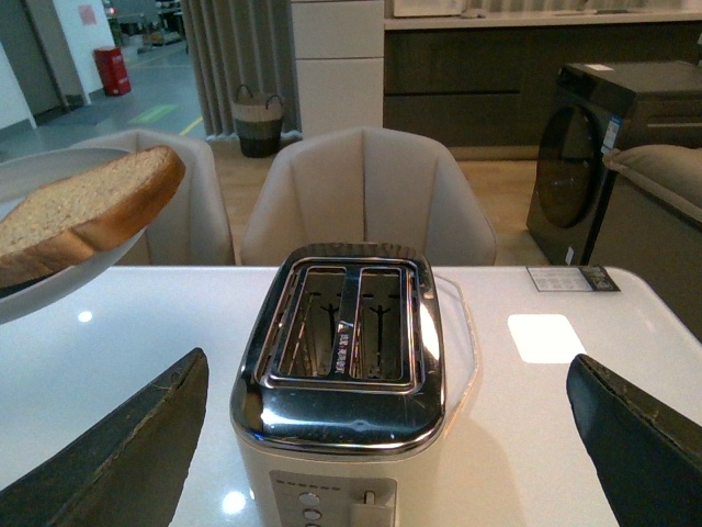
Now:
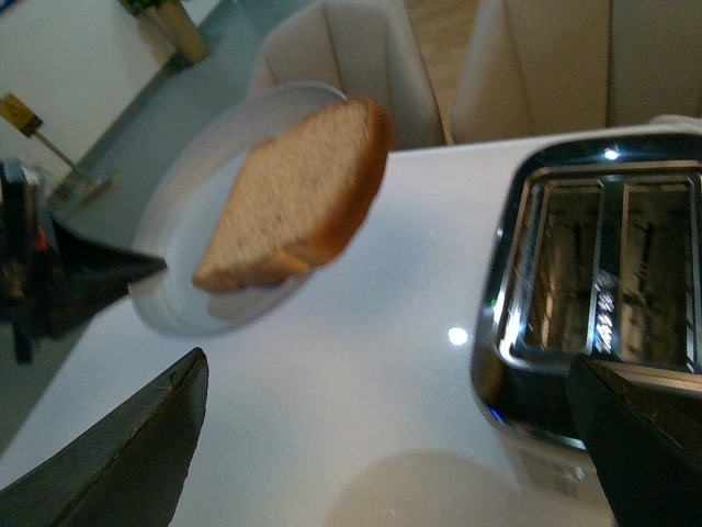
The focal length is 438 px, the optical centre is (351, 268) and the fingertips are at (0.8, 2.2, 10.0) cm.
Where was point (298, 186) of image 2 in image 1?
[93, 196]
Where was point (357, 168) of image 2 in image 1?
[153, 177]
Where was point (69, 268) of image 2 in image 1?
out of view
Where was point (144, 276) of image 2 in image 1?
out of view
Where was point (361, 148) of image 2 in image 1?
[159, 167]
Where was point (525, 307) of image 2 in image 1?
[283, 348]
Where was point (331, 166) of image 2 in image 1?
[130, 180]
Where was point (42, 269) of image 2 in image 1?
out of view
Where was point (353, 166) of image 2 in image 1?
[151, 176]
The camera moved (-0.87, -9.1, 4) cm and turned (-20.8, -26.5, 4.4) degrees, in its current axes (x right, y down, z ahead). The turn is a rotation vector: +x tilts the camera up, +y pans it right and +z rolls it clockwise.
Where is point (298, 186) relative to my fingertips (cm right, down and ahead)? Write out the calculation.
Match in image 1: (93, 196)
Lens distortion: small
Without the rotation = (93, 196) rotated by (20.8, 26.5, -4.4) degrees = (297, 51)
Disparity in y = 51 - 186 = -135 px
Pixels from centre = 51 - 268 = -217 px
Depth = (focal length * move down - pixels from centre * move ahead) / disparity = (438 * (-9.1) - (-217) * 4) / (-135) = (-3985.8 - (-868)) / (-135) = -3117.8 / (-135) = 23.1 cm
Right of the camera = (x - centre x) * depth / focal length = (298 - 351) * 23.1 / 438 = -2.8 cm
Down from the camera = (y - centre y) * depth / focal length = (186 - 268) * 23.1 / 438 = -4.3 cm
From the fingertips = (right, down, depth) - fingertips = (-2.8, -4.3, 23.1) - (0.8, 2.2, 10.0) = (-3.6, -6.5, 13.1) cm
Is that point where the fingertips would close? no
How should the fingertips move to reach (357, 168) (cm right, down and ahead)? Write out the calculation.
Match in image 1: (153, 177)
Lens distortion: small
Without the rotation = (153, 177) rotated by (20.8, 26.5, -4.4) degrees = (345, 16)
Disparity in y = 16 - 168 = -152 px
Pixels from centre = 16 - 268 = -252 px
Depth = (focal length * move down - pixels from centre * move ahead) / disparity = (438 * (-9.1) - (-252) * 4) / (-152) = (-3985.8 - (-1008)) / (-152) = -2977.8 / (-152) = 19.6 cm
Right of the camera = (x - centre x) * depth / focal length = (357 - 351) * 19.6 / 438 = 0.3 cm
Down from the camera = (y - centre y) * depth / focal length = (168 - 268) * 19.6 / 438 = -4.5 cm
From the fingertips = (right, down, depth) - fingertips = (0.3, -4.5, 19.6) - (0.8, 2.2, 10.0) = (-0.5, -6.7, 9.6) cm
Is that point where the fingertips would close? no
